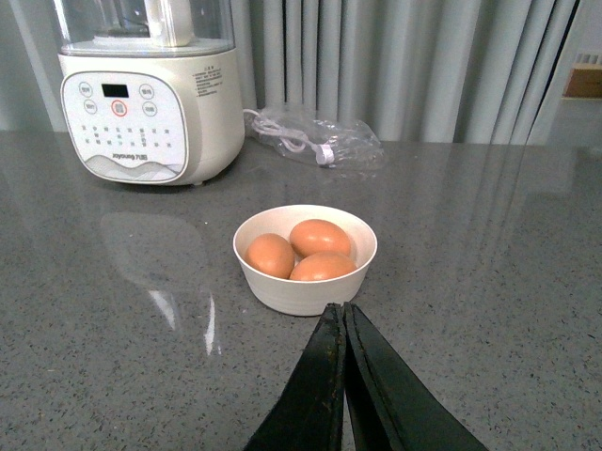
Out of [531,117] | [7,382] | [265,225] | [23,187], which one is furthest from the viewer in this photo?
[531,117]

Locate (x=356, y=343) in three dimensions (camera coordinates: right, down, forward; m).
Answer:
(0.012, 0.025, 0.081)

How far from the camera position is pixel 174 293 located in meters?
0.326

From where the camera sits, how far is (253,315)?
30.4 cm

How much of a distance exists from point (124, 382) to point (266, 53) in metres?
0.572

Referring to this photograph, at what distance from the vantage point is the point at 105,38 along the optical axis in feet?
1.480

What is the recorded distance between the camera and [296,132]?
2.078 feet

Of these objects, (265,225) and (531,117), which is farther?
(531,117)

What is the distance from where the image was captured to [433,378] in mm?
253

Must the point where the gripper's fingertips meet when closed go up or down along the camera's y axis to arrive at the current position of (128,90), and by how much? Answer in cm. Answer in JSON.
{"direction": "up", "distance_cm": 17.9}

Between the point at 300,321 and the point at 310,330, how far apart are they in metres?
0.012

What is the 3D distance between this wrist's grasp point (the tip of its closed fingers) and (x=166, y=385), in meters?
0.193

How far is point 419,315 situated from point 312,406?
10.30 inches

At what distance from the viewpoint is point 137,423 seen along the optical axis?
0.732ft

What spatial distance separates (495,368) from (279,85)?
1.881ft

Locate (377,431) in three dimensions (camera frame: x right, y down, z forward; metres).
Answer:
(0.012, 0.033, 0.061)

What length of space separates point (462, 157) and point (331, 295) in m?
0.467

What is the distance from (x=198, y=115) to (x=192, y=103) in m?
0.015

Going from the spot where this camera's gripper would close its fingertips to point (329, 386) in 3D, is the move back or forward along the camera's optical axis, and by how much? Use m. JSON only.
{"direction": "back", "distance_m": 0.031}

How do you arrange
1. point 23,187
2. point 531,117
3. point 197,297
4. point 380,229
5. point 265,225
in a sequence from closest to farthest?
point 197,297
point 265,225
point 380,229
point 23,187
point 531,117

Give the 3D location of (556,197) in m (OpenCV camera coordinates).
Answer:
(0.344, -0.044, 0.503)

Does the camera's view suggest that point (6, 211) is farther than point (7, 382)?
Yes

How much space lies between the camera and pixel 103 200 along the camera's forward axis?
48.1 centimetres

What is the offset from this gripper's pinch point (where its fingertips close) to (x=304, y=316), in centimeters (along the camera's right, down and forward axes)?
(-0.6, 4.7, 20.3)

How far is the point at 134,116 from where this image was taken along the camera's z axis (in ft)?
1.414

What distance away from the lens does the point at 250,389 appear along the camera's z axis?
0.802ft

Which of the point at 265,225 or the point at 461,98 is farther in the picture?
the point at 461,98
